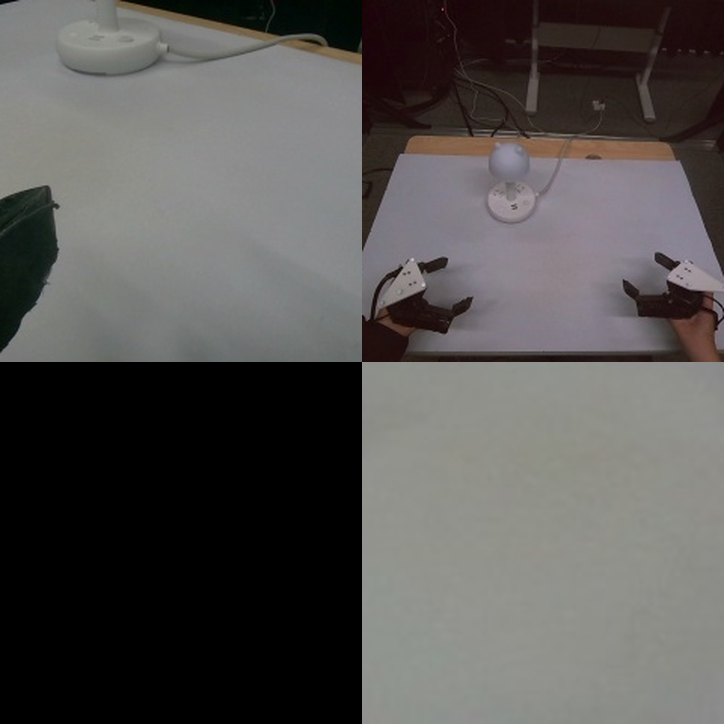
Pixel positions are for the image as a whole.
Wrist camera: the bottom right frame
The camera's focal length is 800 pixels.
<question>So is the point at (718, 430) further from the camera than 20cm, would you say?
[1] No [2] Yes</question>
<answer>2</answer>
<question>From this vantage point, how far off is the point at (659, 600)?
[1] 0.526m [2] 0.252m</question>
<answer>2</answer>
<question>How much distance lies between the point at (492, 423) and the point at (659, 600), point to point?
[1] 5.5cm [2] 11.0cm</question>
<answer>2</answer>
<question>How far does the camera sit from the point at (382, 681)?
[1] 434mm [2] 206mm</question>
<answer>2</answer>
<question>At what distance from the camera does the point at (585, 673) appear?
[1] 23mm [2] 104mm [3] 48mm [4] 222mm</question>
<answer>4</answer>
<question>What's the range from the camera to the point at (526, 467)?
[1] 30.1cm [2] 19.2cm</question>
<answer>1</answer>
